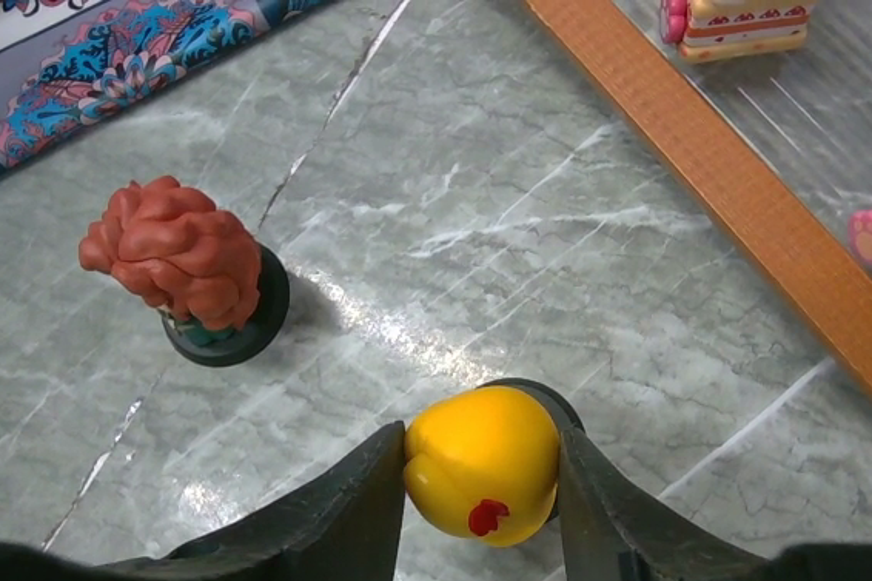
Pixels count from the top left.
From this vantage point, how far off is the brown-haired figurine at (162, 239) (cm)? Return JSON. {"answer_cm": 15.7}
The brown-haired figurine at (162, 239): how wide (cm)? Return JSON. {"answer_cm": 3.4}
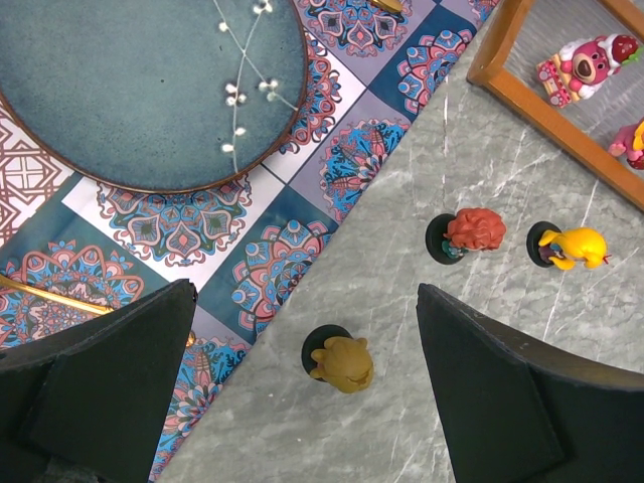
From this vantage point, how far off is the tan toy at (336, 359) (cm)? Return JSON. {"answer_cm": 28.1}
The tan toy at (336, 359): how wide (cm)? Return JSON. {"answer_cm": 3.8}
